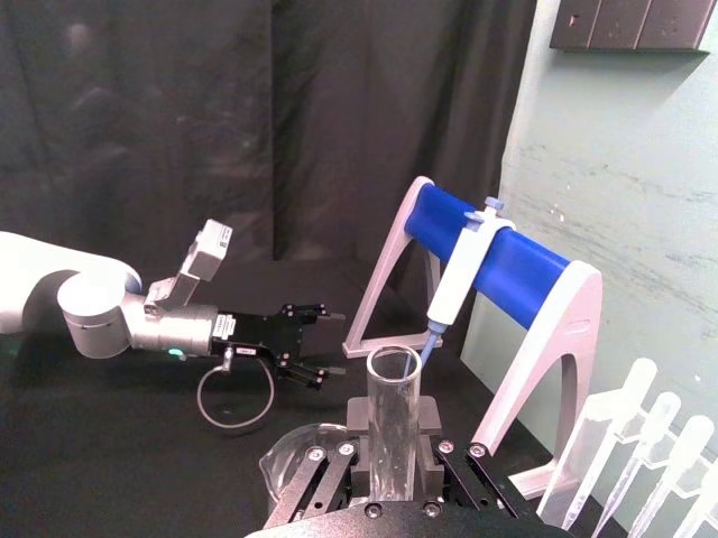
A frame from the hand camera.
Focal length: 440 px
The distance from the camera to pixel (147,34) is 69 cm.
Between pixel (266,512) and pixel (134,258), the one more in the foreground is pixel (266,512).
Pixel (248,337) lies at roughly 48 cm from the camera.
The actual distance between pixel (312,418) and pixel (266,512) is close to 13 cm.
